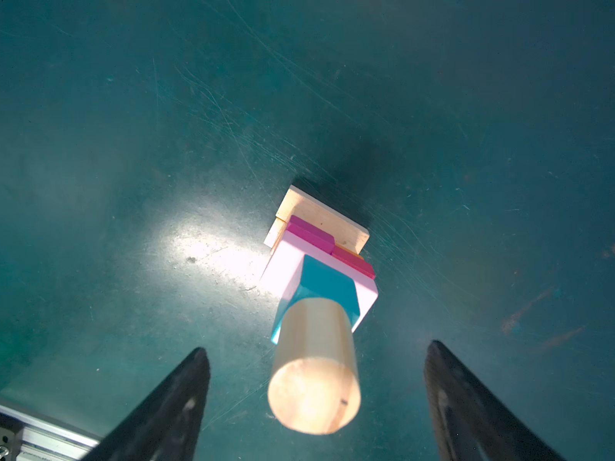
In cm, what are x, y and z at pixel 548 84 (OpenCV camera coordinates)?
(17.5, -10.0, 17.9)

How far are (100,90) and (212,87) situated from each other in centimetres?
8.9

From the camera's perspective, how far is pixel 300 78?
18.7 centimetres

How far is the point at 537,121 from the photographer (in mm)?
188

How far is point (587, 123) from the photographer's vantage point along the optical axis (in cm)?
18.6

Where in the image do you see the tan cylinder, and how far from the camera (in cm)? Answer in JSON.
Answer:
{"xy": [314, 371], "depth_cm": 8.5}

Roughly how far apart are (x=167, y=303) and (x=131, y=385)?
114 millimetres

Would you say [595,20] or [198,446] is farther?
[198,446]

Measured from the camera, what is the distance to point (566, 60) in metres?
0.174

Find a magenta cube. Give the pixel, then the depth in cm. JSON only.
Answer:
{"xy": [310, 233], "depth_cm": 15.4}

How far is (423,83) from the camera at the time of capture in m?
0.184

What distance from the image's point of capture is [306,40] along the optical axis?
0.586ft

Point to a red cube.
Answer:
[354, 261]

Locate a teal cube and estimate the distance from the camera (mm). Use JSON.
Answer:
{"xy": [326, 279], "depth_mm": 124}

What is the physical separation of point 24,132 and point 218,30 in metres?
0.182

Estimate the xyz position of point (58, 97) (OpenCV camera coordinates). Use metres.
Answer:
(-0.197, -0.099, 0.201)

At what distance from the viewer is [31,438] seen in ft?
1.087

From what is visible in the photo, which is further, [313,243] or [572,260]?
[572,260]

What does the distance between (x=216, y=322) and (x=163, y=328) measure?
0.055 meters

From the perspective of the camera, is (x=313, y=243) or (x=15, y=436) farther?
(x=15, y=436)

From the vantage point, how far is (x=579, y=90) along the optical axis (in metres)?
0.179
